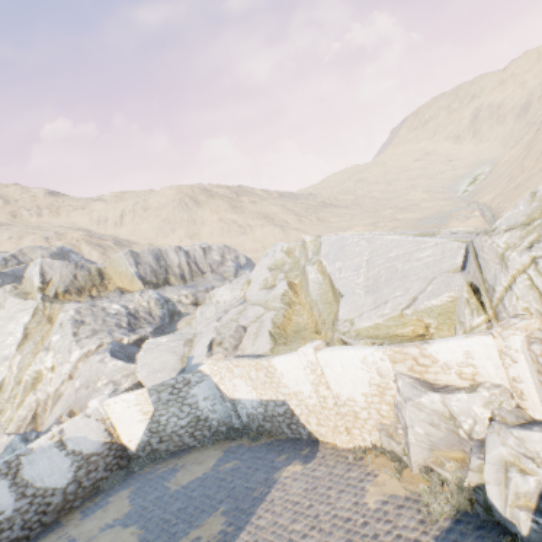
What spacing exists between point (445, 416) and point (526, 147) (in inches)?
3178

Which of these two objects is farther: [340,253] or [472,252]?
[340,253]

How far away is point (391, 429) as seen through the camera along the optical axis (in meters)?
11.4

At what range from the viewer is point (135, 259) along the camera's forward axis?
137ft

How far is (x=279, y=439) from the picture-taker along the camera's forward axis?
1609cm

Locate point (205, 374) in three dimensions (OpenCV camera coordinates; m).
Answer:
(-2.50, 4.20, 18.97)

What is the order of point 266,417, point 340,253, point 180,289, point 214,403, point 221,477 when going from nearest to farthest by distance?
point 221,477, point 266,417, point 214,403, point 340,253, point 180,289

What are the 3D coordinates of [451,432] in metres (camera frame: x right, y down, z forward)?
(3.89, 3.49, 9.30)

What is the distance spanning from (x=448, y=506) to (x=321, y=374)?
5.29 metres

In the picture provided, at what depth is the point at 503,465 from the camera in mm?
7287

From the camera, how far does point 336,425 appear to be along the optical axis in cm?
1318

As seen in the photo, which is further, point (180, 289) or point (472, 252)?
point (180, 289)

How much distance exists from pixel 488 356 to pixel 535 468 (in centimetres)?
230

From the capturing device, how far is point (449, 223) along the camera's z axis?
5951 cm

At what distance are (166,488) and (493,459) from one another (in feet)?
40.6

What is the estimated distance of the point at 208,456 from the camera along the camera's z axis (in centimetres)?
1754

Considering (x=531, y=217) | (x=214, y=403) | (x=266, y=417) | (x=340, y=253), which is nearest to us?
(x=531, y=217)

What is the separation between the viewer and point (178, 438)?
1984 centimetres

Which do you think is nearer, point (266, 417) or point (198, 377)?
point (266, 417)

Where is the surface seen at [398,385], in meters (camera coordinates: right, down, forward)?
(2.99, 2.68, 10.28)

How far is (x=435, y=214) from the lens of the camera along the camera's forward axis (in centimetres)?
7332

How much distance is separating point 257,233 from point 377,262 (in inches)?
2503

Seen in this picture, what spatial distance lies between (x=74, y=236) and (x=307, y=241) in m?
64.9
